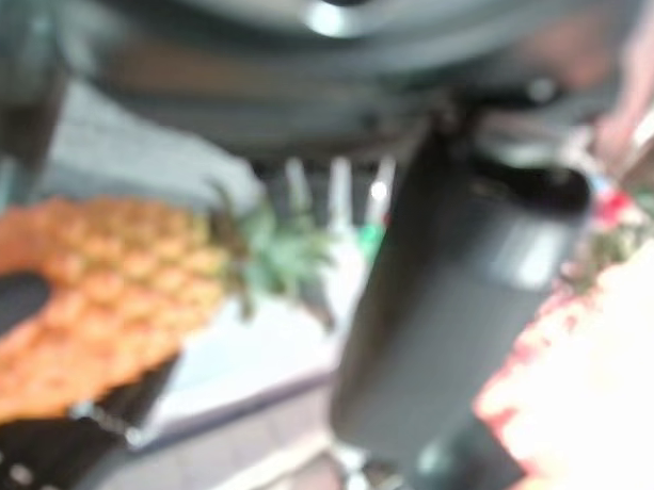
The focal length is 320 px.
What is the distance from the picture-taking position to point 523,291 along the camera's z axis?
55 mm

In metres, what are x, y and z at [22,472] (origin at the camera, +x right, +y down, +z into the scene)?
(-0.135, 0.101, 0.143)

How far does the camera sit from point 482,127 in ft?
0.213

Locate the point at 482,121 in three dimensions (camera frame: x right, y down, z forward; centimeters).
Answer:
(3.4, -2.7, 6.9)

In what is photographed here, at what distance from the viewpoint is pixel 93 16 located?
0.046m

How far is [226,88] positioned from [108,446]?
0.186 meters

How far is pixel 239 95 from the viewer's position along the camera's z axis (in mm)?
57

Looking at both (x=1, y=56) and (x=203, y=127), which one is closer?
(x=203, y=127)

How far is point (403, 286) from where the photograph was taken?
0.214ft

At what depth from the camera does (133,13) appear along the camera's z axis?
45 millimetres

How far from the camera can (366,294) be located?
78 mm

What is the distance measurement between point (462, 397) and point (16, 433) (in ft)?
0.652

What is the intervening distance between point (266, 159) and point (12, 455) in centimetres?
18.3

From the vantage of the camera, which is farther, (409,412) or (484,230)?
(409,412)

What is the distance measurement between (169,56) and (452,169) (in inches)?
1.91

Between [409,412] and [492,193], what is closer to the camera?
[492,193]

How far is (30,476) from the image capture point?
0.143m

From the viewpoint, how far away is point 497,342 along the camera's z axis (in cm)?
6.5

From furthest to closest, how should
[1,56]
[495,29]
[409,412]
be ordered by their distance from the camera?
[1,56], [409,412], [495,29]

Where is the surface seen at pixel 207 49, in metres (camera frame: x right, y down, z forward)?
(-0.018, -0.029, 0.051)

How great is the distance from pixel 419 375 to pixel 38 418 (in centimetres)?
18.4

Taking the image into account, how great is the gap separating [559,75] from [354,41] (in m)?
0.048

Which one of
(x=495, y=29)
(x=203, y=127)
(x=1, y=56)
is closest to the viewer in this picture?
(x=495, y=29)
